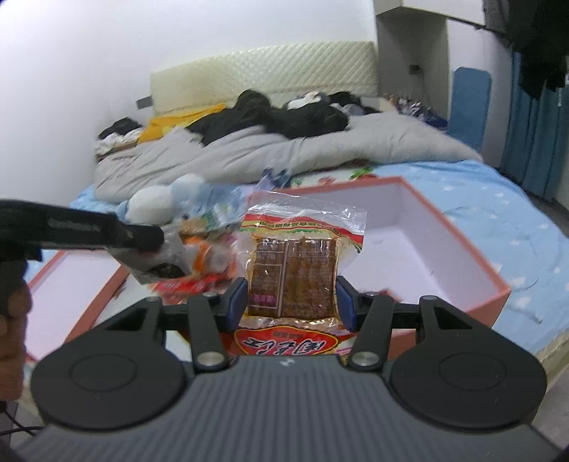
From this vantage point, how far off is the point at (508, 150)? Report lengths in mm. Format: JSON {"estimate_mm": 1680}
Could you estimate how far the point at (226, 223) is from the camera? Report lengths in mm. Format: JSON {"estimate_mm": 571}
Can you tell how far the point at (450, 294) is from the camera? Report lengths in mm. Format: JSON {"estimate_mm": 342}
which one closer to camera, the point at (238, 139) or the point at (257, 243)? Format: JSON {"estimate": "point at (257, 243)"}
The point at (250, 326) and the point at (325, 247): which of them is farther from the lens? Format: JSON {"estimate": "point at (325, 247)"}
